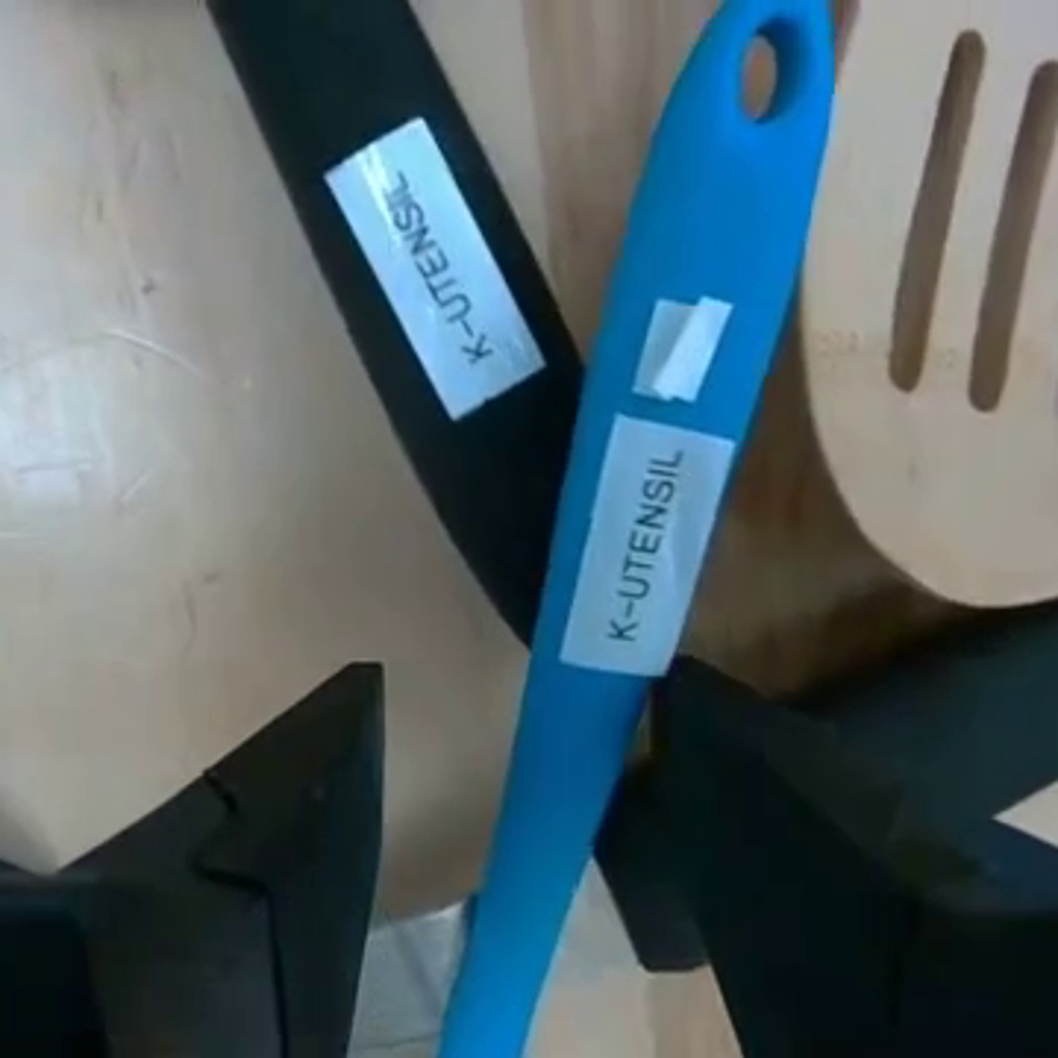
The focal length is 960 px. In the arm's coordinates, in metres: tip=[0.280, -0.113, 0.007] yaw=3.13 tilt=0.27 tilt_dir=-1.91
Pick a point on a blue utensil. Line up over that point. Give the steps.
Blue utensil: at (639, 504)
Spot straight below the gripper: (529, 703)
Error right in the image ~ 0.009 m
Error up in the image ~ 0.024 m
Image right, in the arm's axes = (cos(yaw), sin(yaw)) = (cos(3.13), sin(3.13)) = (-1.000, 0.012)
Image up, in the arm's axes = (-sin(yaw), cos(yaw)) = (-0.012, -1.000)
Move = error right * image right + error up * image up = 0.009 * (-1.000, 0.012) + 0.024 * (-0.012, -1.000) = (-0.009, -0.024) m
Target = tip + move = (0.280, -0.113) + (-0.009, -0.024) = (0.271, -0.137) m
Distance to move = sqrt((-0.009)**2 + (-0.024)**2) = 0.026 m
Lined up before the move (within 0.02 m)? 0.026 >= 0.02, so no
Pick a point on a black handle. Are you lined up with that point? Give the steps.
Black handle: at (433, 280)
Spot straight below the gripper: (529, 703)
Error right in the image ~ -0.011 m
Error up in the image ~ 0.047 m
Image right, in the arm's axes = (cos(yaw), sin(yaw)) = (cos(3.13), sin(3.13)) = (-1.000, 0.012)
Image up, in the arm's axes = (-sin(yaw), cos(yaw)) = (-0.012, -1.000)
Move = error right * image right + error up * image up = -0.011 * (-1.000, 0.012) + 0.047 * (-0.012, -1.000) = (0.010, -0.047) m
Target = tip + move = (0.280, -0.113) + (0.010, -0.047) = (0.290, -0.160) m
Distance to move = sqrt(0.010**2 + (-0.047)**2) = 0.048 m
Lined up (within 0.02 m)? 0.048 >= 0.02, so no
